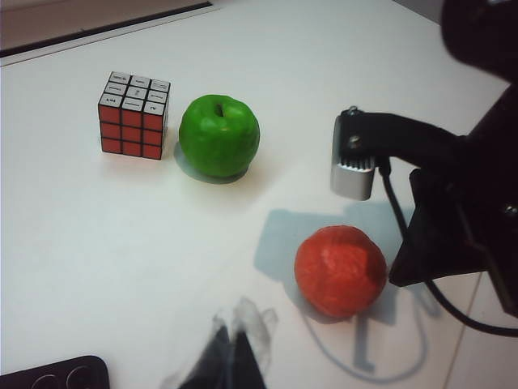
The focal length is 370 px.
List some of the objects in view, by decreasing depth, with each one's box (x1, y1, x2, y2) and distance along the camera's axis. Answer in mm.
- green apple: [179, 95, 260, 177]; 338 mm
- Rubik's cube: [98, 72, 170, 160]; 336 mm
- red ball: [295, 225, 387, 318]; 271 mm

